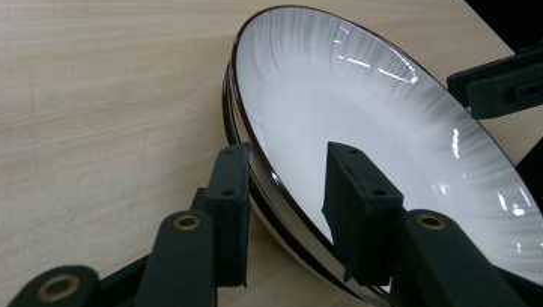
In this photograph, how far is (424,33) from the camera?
38.7cm

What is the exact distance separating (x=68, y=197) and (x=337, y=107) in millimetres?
160

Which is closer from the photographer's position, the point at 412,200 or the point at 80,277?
the point at 80,277

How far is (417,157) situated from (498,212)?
0.186 ft

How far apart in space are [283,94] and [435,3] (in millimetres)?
391

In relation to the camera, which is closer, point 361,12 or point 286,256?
point 286,256

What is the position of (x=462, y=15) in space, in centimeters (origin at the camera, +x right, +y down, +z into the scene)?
(28.6, -20.6, 49.0)

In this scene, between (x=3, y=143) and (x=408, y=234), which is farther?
(x=3, y=143)

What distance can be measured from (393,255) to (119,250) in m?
0.10

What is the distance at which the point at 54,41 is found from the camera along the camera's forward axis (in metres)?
0.16

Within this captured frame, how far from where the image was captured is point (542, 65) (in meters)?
0.19

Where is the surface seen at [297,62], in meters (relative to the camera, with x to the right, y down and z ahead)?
(0.016, -0.057, 0.206)

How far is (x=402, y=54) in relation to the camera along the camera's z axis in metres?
0.24

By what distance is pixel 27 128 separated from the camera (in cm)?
13.5

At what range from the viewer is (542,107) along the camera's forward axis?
0.44 meters

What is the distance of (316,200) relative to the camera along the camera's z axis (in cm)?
17.2

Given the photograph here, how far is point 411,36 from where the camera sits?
36.2cm

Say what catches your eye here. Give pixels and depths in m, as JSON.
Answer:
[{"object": "top plate", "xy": [364, 104], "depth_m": 0.229}]
